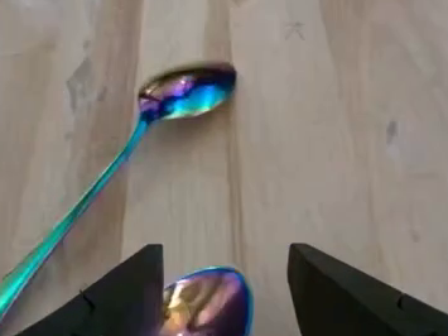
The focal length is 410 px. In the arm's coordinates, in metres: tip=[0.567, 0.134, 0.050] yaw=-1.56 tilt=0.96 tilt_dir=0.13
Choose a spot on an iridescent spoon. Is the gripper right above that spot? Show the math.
Iridescent spoon: pixel (203, 327)
Going straight down, the gripper lands at: (235, 304)
Error right in the image ≈ -0.008 m
Error up in the image ≈ -0.013 m
Image right, in the arm's axes = (cos(yaw), sin(yaw)) = (cos(-1.56), sin(-1.56)) = (0.011, -1.000)
Image up, in the arm's axes = (-sin(yaw), cos(yaw)) = (1.000, 0.011)
Move = error right × image right + error up × image up = -0.008 × (0.011, -1.000) + (-0.013) × (1.000, 0.011) = (-0.013, 0.008) m
Target = tip + move = (0.567, 0.134) + (-0.013, 0.008) = (0.554, 0.142) m
Length of the move = √((-0.013)² + 0.008²) = 0.015 m
Lined up (within 0.02 m)? 0.015 < 0.02, so yes
